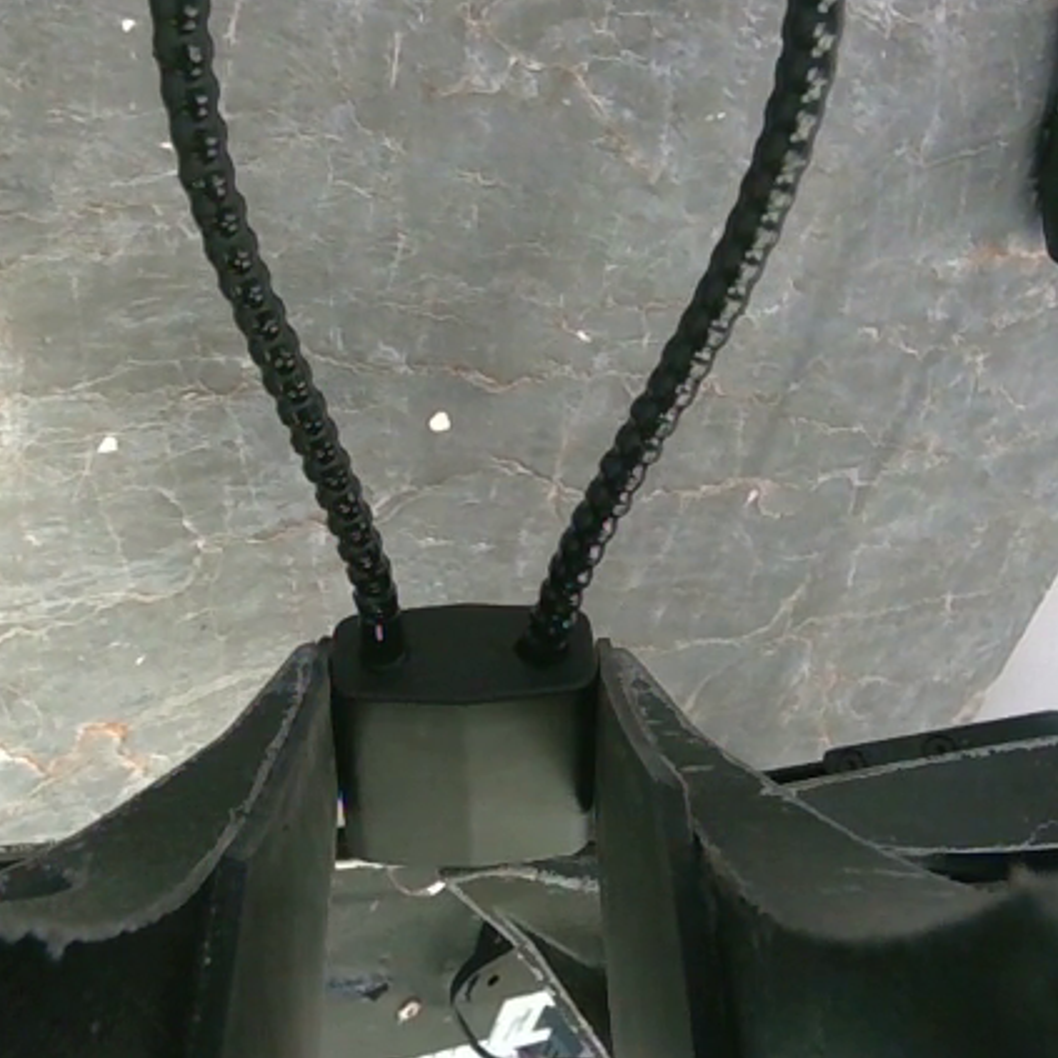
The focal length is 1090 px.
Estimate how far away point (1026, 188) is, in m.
0.437
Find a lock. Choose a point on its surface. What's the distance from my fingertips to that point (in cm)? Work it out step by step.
Where the fingertips would meet: pixel (470, 676), depth: about 14.9 cm
Lock: pixel (463, 766), depth: about 13.3 cm
Forward = object depth - fingertip depth = 13.3 - 14.9 = -1.6 cm
Right of the fingertips: about -0.1 cm
Down from the fingertips: about 0.9 cm
Straight-line distance = sqrt(forward^2 + right^2 + down^2) = sqrt((-1.6)^2 + (-0.1)^2 + 0.9^2) = 1.8 cm
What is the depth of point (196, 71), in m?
0.099
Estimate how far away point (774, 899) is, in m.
0.067
